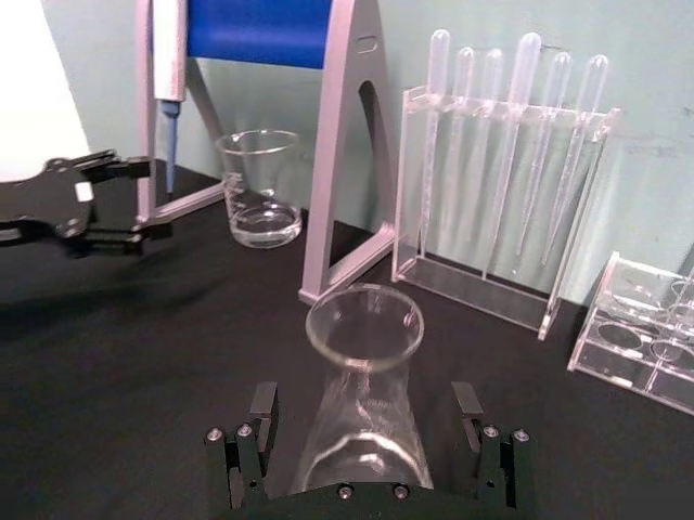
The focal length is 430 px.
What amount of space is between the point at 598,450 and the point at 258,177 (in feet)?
1.230

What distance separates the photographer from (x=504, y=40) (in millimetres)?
348

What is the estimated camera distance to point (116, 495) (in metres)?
0.252

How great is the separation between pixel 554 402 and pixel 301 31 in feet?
1.147

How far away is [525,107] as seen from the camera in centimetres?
31.0

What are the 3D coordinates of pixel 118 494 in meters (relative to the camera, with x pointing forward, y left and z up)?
(0.252, 0.135, -0.140)

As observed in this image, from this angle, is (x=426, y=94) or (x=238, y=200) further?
(x=238, y=200)

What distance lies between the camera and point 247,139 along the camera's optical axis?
1.652 feet

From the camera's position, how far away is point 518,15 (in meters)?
0.334

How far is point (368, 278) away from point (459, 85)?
0.201 metres

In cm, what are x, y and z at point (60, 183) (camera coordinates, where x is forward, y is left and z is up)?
(32.0, 21.5, 5.8)

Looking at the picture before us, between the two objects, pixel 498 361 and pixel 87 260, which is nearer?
pixel 498 361

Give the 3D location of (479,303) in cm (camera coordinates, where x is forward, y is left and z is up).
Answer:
(39.7, -12.6, -4.1)

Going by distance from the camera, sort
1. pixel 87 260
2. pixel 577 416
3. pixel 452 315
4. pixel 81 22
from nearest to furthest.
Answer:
pixel 577 416 < pixel 452 315 < pixel 87 260 < pixel 81 22

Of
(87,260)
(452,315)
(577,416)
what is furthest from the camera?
(87,260)

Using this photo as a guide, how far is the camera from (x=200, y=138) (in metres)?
0.675

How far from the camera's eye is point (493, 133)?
0.379 meters

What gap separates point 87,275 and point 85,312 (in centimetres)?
6.9

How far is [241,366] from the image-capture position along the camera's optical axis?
34.0 cm

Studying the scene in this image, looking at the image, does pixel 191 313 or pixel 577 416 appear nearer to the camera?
pixel 577 416

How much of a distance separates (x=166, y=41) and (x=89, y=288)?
25.9cm

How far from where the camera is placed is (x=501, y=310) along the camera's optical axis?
0.388 metres

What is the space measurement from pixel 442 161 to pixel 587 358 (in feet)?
0.708
